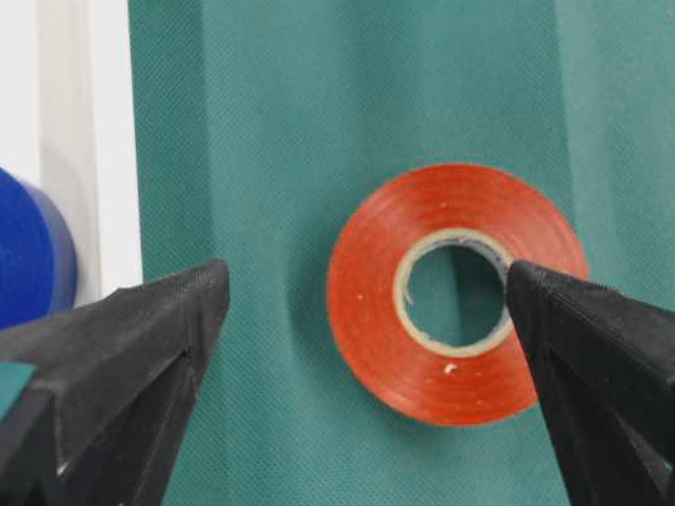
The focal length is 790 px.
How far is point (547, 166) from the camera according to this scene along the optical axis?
24.7 centimetres

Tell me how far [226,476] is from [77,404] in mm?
146

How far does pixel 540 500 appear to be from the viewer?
23.4 cm

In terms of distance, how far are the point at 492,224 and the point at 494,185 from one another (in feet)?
0.038

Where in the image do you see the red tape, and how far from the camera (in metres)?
[453,294], 0.243 metres

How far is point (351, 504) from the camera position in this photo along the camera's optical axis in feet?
0.770

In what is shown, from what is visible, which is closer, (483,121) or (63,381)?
(63,381)

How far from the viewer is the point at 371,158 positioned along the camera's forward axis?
24.9 centimetres

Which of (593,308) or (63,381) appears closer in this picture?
(63,381)

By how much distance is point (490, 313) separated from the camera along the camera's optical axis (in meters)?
0.242

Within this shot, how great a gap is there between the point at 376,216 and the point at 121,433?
0.114m

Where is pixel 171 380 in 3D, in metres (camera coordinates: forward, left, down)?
(0.141, 0.029, 0.023)

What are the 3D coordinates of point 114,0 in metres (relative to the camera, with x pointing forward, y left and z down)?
(0.213, 0.060, -0.068)

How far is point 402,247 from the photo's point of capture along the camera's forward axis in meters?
0.228

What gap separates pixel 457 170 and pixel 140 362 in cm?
13.5

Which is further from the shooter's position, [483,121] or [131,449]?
[483,121]

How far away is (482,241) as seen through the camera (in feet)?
0.748

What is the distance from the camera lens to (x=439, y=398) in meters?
0.221
